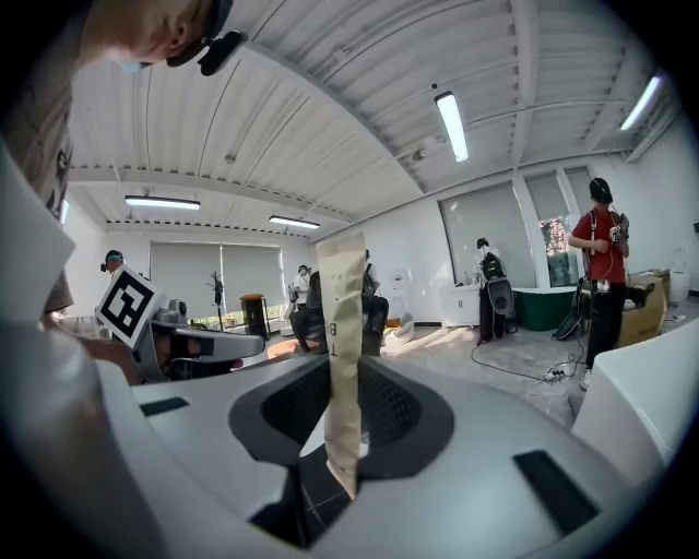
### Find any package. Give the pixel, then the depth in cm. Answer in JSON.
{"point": [341, 329], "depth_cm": 9}

